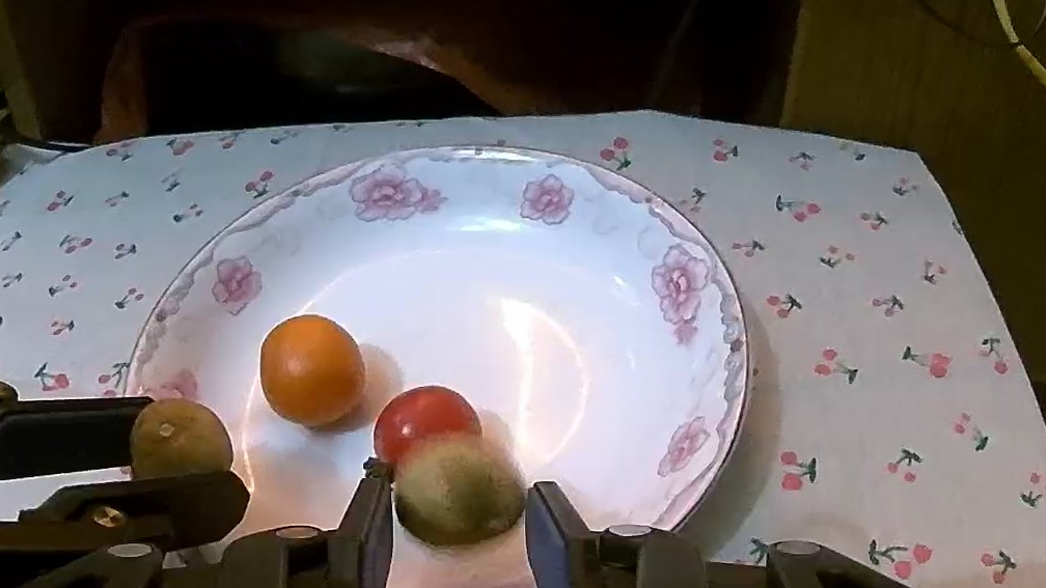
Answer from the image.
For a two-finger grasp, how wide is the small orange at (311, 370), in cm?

around 3.2 centimeters

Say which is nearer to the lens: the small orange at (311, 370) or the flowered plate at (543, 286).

the small orange

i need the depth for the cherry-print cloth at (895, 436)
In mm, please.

around 212 millimeters

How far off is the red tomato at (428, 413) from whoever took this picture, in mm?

around 203 millimeters

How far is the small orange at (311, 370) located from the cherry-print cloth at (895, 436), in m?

around 0.181 meters

